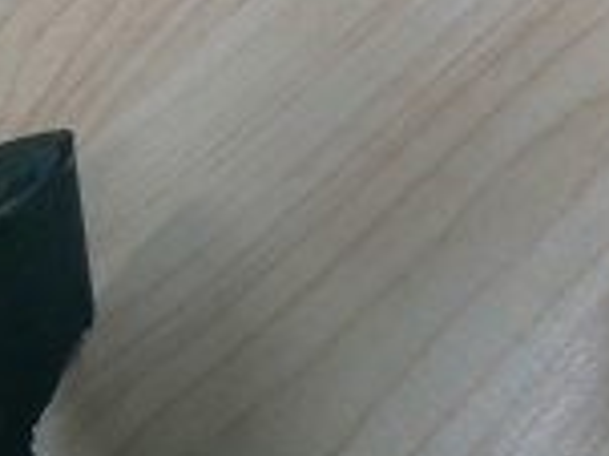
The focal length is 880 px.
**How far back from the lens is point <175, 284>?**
The depth is 0.107 meters.

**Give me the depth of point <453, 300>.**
Roughly 0.104 meters.

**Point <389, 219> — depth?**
Around 0.109 meters.

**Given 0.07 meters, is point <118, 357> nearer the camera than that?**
No.

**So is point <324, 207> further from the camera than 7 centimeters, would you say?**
Yes.

